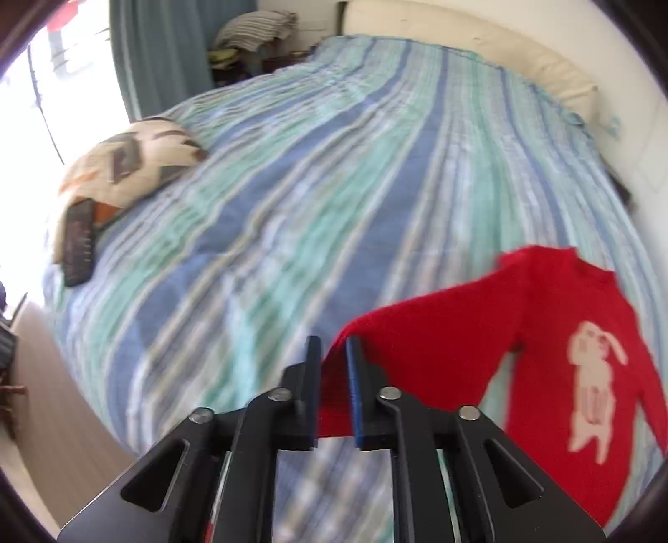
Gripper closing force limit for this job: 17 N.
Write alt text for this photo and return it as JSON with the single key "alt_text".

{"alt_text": "A black gripper holding the sleeve of a red sweater with a white animal figure, over a bed with blue and green striped bedding."}

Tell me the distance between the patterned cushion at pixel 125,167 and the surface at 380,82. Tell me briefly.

Estimated: 95.5 centimeters.

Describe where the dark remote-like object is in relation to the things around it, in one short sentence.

It is at the edge of the striped bed, next to the patterned cushion.

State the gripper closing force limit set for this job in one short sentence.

The gripper closing force limit is 17 N.

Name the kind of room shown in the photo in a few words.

A bedroom

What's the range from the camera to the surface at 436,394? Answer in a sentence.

I'd say 14.2 centimeters.

